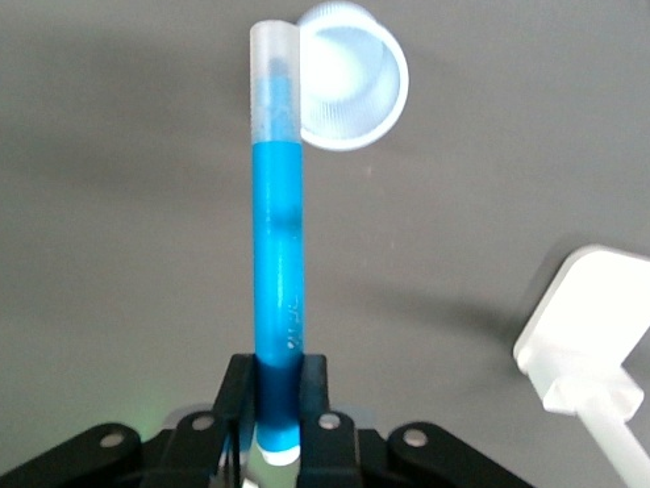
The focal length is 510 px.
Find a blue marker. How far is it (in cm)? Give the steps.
Position in the image: (275, 40)
Endpoints: (275, 21), (281, 464)
Size in the image = √((281 − 275)² + (464 − 21)²) = 443 px
Physical size ≈ 13.3 cm
Distance = focal length × physical size / size in the image = 510 × 13.3 / 443 = 15.3 cm
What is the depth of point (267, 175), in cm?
15.1
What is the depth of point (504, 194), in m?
0.486
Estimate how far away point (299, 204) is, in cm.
15.3
